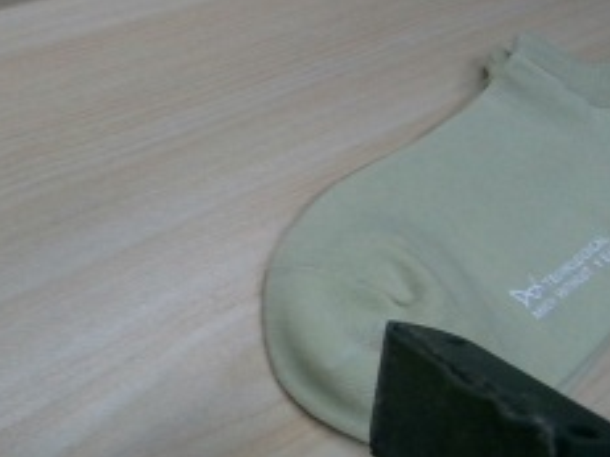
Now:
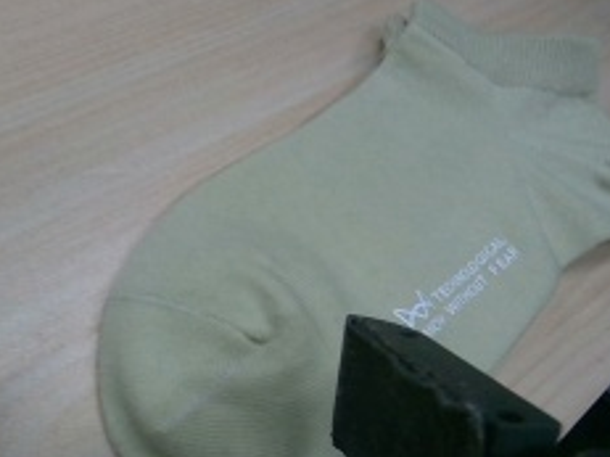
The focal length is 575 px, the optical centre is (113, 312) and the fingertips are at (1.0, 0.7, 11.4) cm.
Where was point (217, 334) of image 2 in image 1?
[368, 297]
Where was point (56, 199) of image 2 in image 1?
[219, 191]
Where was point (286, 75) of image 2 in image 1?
[402, 95]
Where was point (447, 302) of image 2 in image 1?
[557, 287]
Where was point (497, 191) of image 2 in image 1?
[599, 197]
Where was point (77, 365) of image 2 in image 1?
[248, 320]
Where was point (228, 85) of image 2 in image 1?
[353, 104]
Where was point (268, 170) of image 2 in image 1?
[394, 172]
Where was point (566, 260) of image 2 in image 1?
out of view
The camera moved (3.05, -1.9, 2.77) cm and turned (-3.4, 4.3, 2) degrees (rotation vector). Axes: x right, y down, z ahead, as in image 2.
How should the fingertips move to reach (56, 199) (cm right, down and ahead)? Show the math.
In image 1: (219, 191)
Lens distortion: small
With the camera's turn undone = (219, 191) rotated by (3.4, -4.3, -2) degrees = (171, 153)
Disparity in x = 171 − 56 = 115 px
Pixels from centre = 171 − 113 = 58 px
Depth = (focal length × move right − pixels from centre × move ahead) / disparity = (575 × 3.05 − 58 × 2.77) / 115 = (1753.75 − 160.66) / 115 = 1593.09 / 115 = 13.9 cm
Right of the camera = (x − centre x) × depth / focal length = (56 − 113) × 13.9 / 575 = -1.4 cm
Down from the camera = (y − centre y) × depth / focal length = (199 − 312) × 13.9 / 575 = -2.7 cm
Offset = (right, down, depth) − fingertips = (-1.4, -2.7, 13.9) − (1.0, 0.7, 11.4) = (-2.4, -3.4, 2.5) cm
Would the fingertips close on that exact spot? no
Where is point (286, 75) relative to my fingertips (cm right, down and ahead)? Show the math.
In image 1: (402, 95)
Lens distortion: small
With the camera's turn undone = (402, 95) rotated by (3.4, -4.3, -2) degrees = (348, 54)
Disparity in x = 348 − 286 = 62 px
Pixels from centre = 348 − 113 = 235 px
Depth = (focal length × move right − pixels from centre × move ahead) / disparity = (575 × 3.05 − 235 × 2.77) / 62 = (1753.75 − 650.95) / 62 = 1102.8 / 62 = 17.8 cm
Right of the camera = (x − centre x) × depth / focal length = (286 − 113) × 17.8 / 575 = 5.4 cm
Down from the camera = (y − centre y) × depth / focal length = (75 − 312) × 17.8 / 575 = -7.3 cm
Offset = (right, down, depth) − fingertips = (5.4, -7.3, 17.8) − (1.0, 0.7, 11.4) = (4.4, -8.0, 6.4) cm
Would the fingertips close on that exact spot? no
